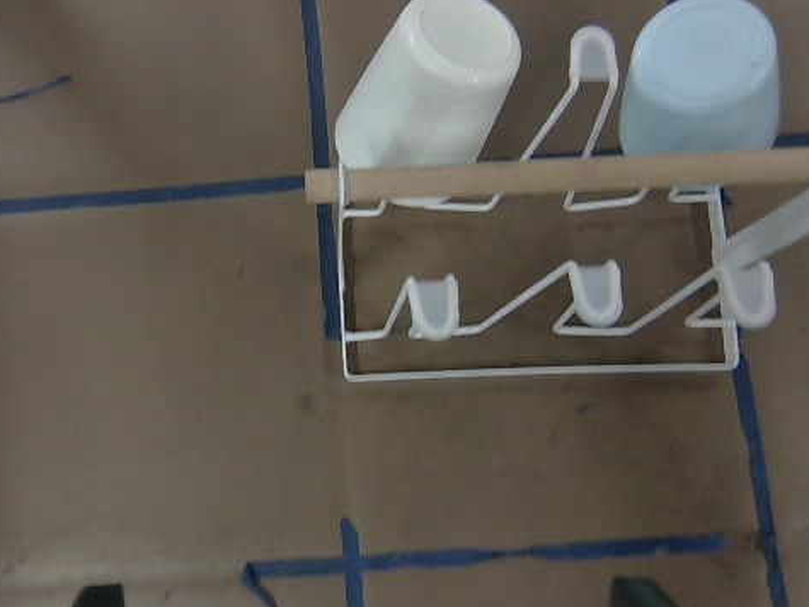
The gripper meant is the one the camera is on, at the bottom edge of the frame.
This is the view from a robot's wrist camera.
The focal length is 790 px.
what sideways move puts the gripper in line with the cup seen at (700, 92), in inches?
For the fingers to line up with the cup seen at (700, 92), the hand should shift 6.3 inches to the right.
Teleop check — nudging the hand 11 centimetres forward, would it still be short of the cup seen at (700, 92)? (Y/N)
Y
